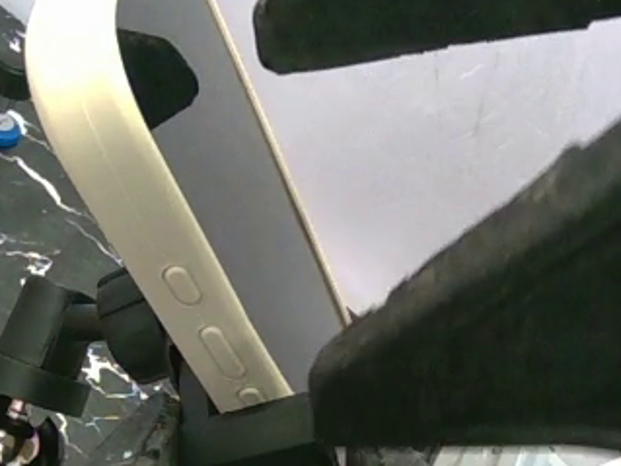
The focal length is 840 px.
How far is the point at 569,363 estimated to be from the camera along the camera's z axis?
0.269 ft

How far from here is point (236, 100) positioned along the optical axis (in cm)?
15.8

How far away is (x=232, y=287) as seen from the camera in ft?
0.38

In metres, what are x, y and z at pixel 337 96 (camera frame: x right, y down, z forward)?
(0.021, -0.109, 0.698)

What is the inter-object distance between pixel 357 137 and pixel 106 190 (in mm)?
609

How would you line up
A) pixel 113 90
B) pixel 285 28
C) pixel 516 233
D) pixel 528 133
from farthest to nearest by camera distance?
pixel 528 133
pixel 285 28
pixel 113 90
pixel 516 233

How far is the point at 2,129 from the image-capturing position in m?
0.61

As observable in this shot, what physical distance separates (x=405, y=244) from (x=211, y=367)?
603mm

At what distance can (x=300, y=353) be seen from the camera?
0.463ft

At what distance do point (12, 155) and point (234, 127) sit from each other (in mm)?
508

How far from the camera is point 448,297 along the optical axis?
0.08 meters

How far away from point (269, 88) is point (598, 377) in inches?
25.71

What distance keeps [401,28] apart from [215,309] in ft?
0.24

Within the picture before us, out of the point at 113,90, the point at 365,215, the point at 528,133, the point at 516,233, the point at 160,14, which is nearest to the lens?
the point at 516,233

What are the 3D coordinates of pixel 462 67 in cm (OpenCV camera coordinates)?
(11.4, -12.3, 65.8)

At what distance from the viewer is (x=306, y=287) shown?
6.57 inches

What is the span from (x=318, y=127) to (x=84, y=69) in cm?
62.0

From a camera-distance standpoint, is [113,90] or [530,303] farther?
[113,90]

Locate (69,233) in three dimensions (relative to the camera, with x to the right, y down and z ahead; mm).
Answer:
(-170, 0, 591)

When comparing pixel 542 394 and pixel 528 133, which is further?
pixel 528 133

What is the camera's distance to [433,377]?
8.2 cm

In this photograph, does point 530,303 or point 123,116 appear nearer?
point 530,303

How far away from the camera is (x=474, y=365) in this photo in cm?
8.2
